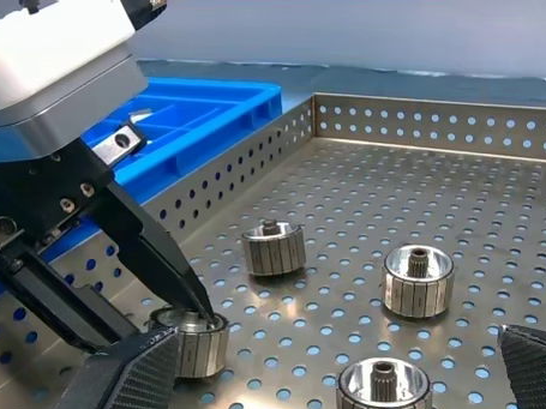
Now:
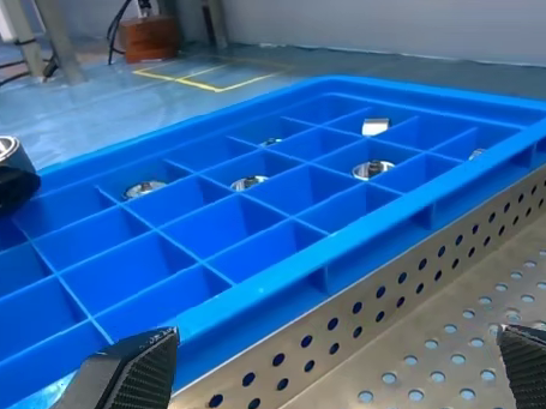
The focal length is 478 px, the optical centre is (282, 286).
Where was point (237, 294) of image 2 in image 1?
hidden
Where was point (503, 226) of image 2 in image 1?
[242, 175]
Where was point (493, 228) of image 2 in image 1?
[234, 176]
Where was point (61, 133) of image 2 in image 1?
out of view
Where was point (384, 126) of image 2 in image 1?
[146, 115]
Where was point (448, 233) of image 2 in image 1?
[194, 178]
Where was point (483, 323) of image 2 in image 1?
[233, 241]
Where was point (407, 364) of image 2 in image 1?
hidden
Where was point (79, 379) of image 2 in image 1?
on the gripper
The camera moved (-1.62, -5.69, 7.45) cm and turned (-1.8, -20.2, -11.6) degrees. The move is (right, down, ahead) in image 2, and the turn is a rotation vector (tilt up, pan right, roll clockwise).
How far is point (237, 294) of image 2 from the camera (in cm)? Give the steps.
In image 1: hidden, so can't triangulate
Estimated depth: about 19.1 cm
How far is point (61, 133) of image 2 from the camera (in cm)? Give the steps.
In image 1: out of view, so can't triangulate
Estimated depth: about 71.1 cm
